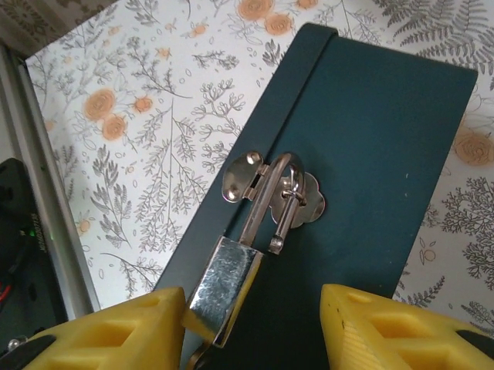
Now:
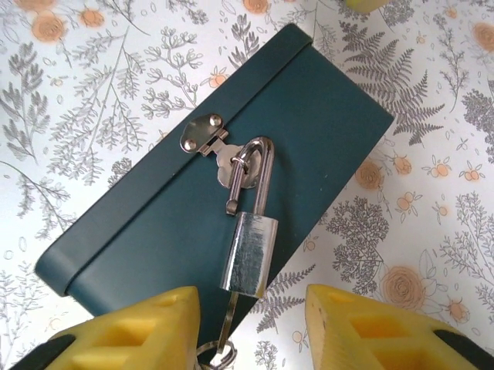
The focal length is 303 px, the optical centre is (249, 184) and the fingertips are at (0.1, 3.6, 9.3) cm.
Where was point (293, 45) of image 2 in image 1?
[314, 43]
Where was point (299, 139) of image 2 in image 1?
[357, 142]
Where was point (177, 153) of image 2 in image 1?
[222, 206]
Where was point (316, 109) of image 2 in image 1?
[367, 101]
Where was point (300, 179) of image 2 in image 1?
[376, 188]
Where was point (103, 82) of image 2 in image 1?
[165, 155]
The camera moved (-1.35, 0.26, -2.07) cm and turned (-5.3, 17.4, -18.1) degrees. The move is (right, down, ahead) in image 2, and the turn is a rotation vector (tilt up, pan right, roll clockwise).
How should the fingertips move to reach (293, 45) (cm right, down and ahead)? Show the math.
Same point in image 1: (314, 43)
Lens distortion: small
With the camera's turn undone = (314, 43) rotated by (5.3, -17.4, 18.1) degrees = (268, 28)
Parallax in x = 268 - 293 = -25 px
Pixels from centre = 268 - 249 = 19 px
Depth = (focal length × move right - pixels from centre × move ahead) / parallax = (303 × (-1.35) - 19 × (-2.07)) / (-25) = (-409.05 - (-39.33)) / (-25) = -369.72 / (-25) = 14.8 cm
Right of the camera = (x - centre x) × depth / focal length = (293 - 249) × 14.8 / 303 = 2.1 cm
Down from the camera = (y - centre y) × depth / focal length = (45 - 184) × 14.8 / 303 = -6.8 cm
From the fingertips = (right, down, depth) - fingertips = (2.1, -6.8, 14.8) - (0.1, 3.6, 9.3) = (2.0, -10.4, 5.5) cm
Between the fingers? no
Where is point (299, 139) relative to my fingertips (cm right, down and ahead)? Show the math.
Same point in image 1: (357, 142)
Lens distortion: small
With the camera's turn undone = (357, 142) rotated by (5.3, -17.4, 18.1) degrees = (274, 137)
Parallax in x = 274 - 299 = -25 px
Pixels from centre = 274 - 249 = 25 px
Depth = (focal length × move right - pixels from centre × move ahead) / parallax = (303 × (-1.35) - 25 × (-2.07)) / (-25) = (-409.05 - (-51.75)) / (-25) = -357.3 / (-25) = 14.3 cm
Right of the camera = (x - centre x) × depth / focal length = (299 - 249) × 14.3 / 303 = 2.4 cm
Down from the camera = (y - centre y) × depth / focal length = (139 - 184) × 14.3 / 303 = -2.1 cm
From the fingertips = (right, down, depth) - fingertips = (2.4, -2.1, 14.3) - (0.1, 3.6, 9.3) = (2.3, -5.7, 5.0) cm
Between the fingers? no
